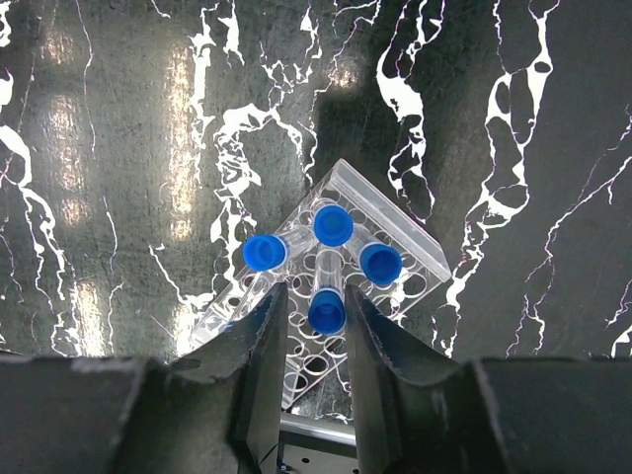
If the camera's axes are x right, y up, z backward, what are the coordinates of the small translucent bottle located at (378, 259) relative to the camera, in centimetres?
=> (1.9, -0.6, -12.8)
